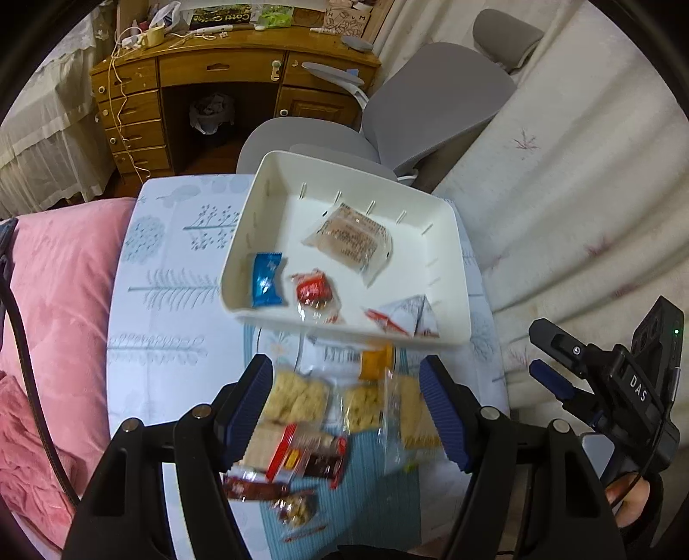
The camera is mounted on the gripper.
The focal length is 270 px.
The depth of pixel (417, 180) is seventy-two centimetres.
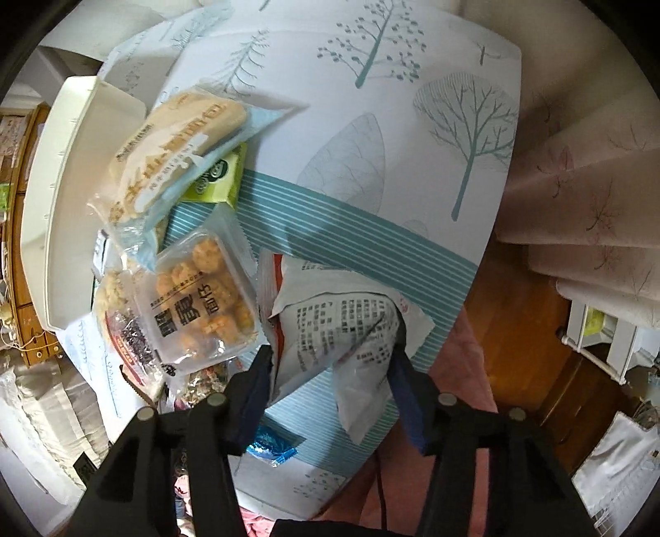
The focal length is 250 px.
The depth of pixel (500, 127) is thirteen centimetres.
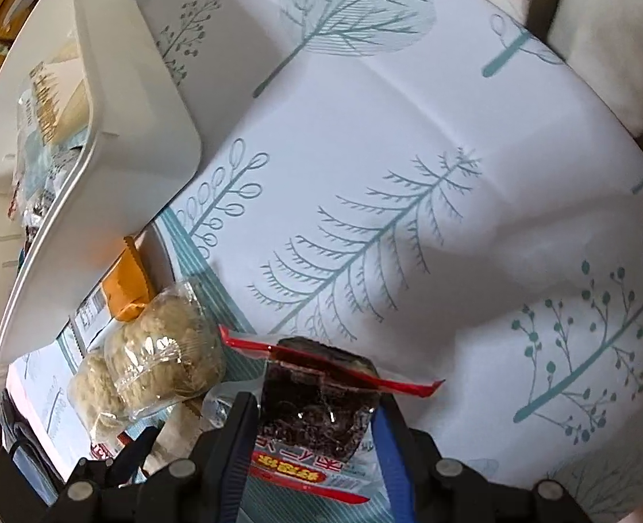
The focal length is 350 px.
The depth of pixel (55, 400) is thirty-two centimetres.
